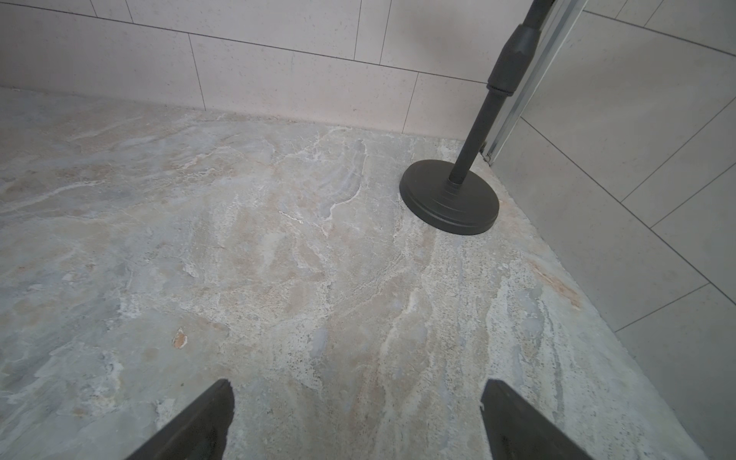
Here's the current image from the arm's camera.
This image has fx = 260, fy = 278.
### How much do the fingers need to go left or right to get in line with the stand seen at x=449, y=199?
right: 9.6 cm

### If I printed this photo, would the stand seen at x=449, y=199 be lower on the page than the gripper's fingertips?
no

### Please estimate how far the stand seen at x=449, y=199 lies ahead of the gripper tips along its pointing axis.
20.4 cm

